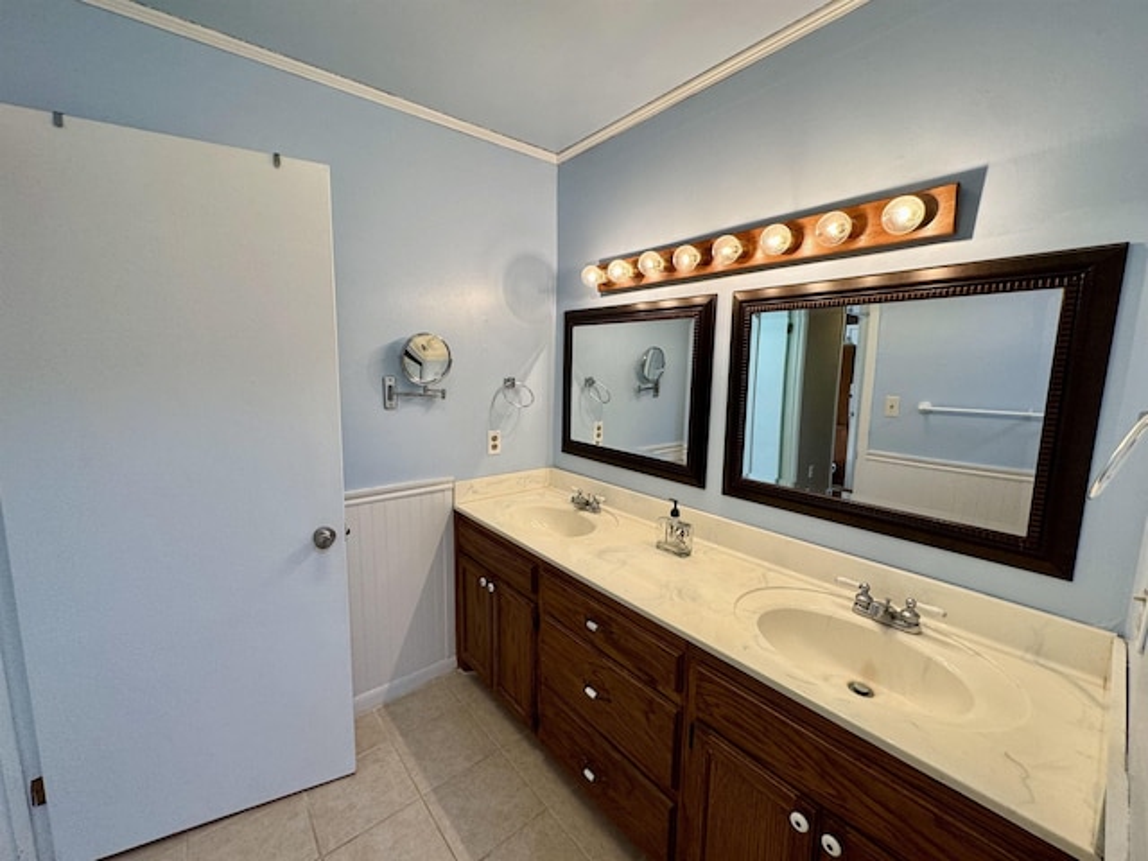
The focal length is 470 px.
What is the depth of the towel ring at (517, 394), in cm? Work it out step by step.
Endpoints: (502, 384), (535, 401)
Real span ~ 19.2 cm
Span in pixels = sqrt((535 - 502)**2 + (401 - 384)**2) = 37 px
Distance = focal length * real span / span in pixels = 470 * 19.2 / 37 = 243.9 cm
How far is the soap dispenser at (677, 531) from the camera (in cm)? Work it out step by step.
Endpoints: (676, 500), (666, 552)
Real span ~ 19.2 cm
Span in pixels = sqrt((676 - 666)**2 + (552 - 500)**2) = 53 px
Distance = focal length * real span / span in pixels = 470 * 19.2 / 53 = 170.3 cm
